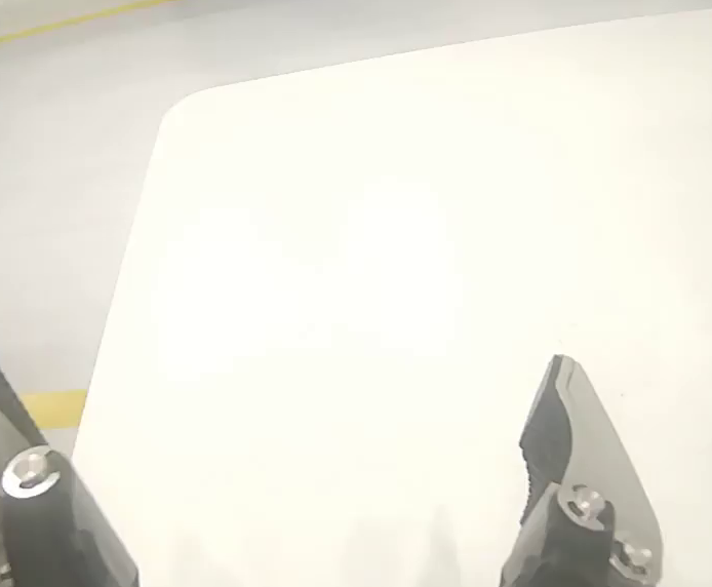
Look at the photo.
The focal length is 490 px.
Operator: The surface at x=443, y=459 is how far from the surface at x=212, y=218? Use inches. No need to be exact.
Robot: 11 in.
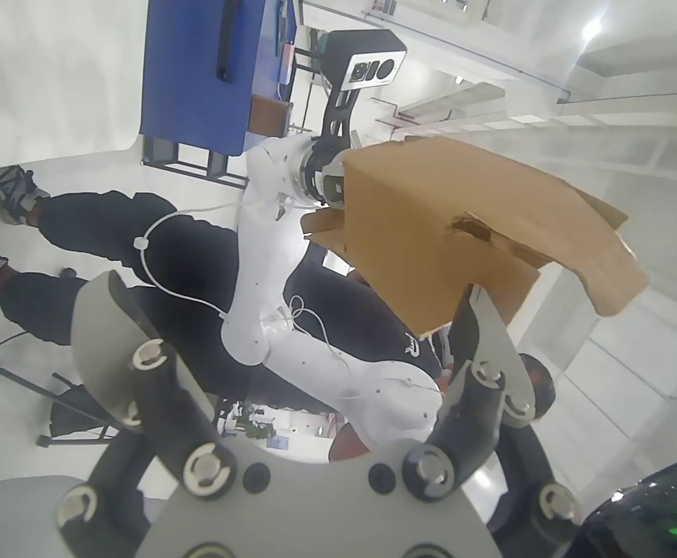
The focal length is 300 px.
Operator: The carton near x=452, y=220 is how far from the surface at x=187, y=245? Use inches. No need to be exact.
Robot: 29 in.
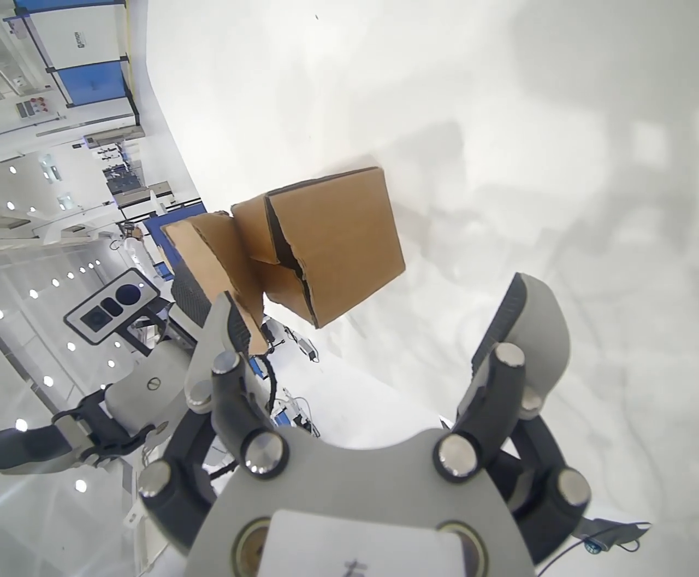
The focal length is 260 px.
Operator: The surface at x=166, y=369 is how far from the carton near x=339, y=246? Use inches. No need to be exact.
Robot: 6 in.
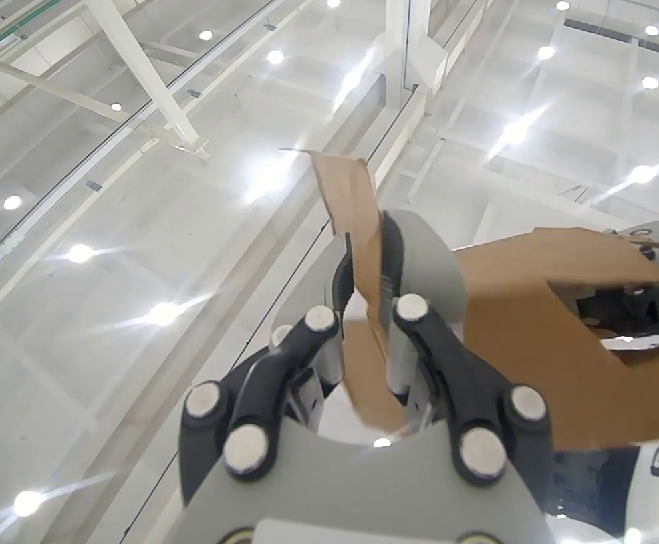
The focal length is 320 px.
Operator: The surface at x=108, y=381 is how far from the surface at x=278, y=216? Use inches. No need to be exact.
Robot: 114 in.
